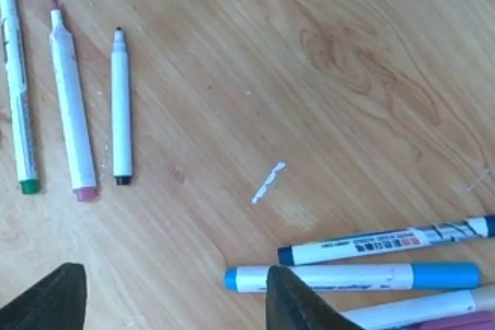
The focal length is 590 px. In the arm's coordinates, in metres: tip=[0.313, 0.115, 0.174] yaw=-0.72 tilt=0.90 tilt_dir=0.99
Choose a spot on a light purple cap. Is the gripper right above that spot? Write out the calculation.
Light purple cap: at (486, 329)
Going straight down, the gripper lands at: (238, 248)
Offset right in the image ≈ 0.120 m
Offset up in the image ≈ -0.036 m
Image right, in the arm's axes = (cos(yaw), sin(yaw)) = (cos(-0.72), sin(-0.72)) = (0.752, -0.659)
Image up, in the arm's axes = (-sin(yaw), cos(yaw)) = (0.659, 0.752)
Move = offset right × image right + offset up × image up = 0.120 × (0.752, -0.659) + (-0.036) × (0.659, 0.752) = (0.067, -0.106) m
Goal = tip + move = (0.313, 0.115) + (0.067, -0.106) = (0.380, 0.009) m
Distance to move = √(0.067² + (-0.106)²) = 0.125 m
Lined up (within 0.02 m)? 0.125 ≥ 0.02, so no
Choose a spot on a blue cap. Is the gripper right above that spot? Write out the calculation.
Blue cap: at (447, 276)
Going straight down, the gripper lands at: (238, 248)
Offset right in the image ≈ 0.101 m
Offset up in the image ≈ -0.011 m
Image right, in the arm's axes = (cos(yaw), sin(yaw)) = (cos(-0.72), sin(-0.72)) = (0.752, -0.659)
Image up, in the arm's axes = (-sin(yaw), cos(yaw)) = (0.659, 0.752)
Move = offset right × image right + offset up × image up = 0.101 × (0.752, -0.659) + (-0.011) × (0.659, 0.752) = (0.069, -0.075) m
Goal = tip + move = (0.313, 0.115) + (0.069, -0.075) = (0.382, 0.040) m
Distance to move = √(0.069² + (-0.075)²) = 0.102 m
Lined up (within 0.02 m)? 0.102 ≥ 0.02, so no
